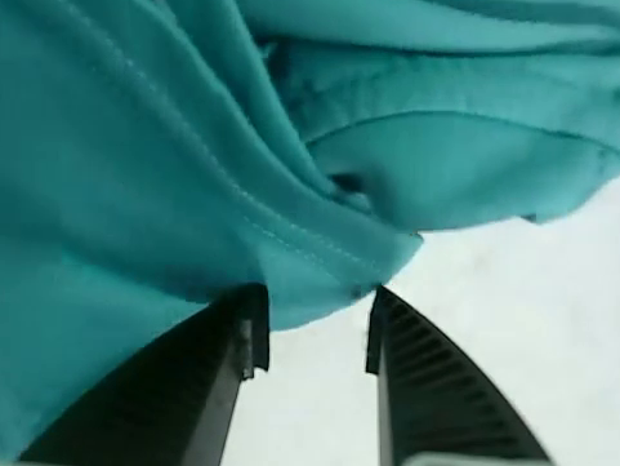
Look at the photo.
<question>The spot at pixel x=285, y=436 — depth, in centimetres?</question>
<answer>16.5 centimetres.</answer>
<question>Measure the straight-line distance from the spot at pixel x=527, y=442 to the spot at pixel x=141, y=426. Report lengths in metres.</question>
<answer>0.057 metres.</answer>
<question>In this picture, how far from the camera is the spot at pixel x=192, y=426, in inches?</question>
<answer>3.6 inches.</answer>
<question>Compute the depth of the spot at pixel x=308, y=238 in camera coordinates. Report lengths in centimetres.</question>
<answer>12.9 centimetres.</answer>
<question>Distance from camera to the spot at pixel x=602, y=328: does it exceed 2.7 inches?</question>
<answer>Yes.</answer>
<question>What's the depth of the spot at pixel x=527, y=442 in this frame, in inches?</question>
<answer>3.3 inches.</answer>
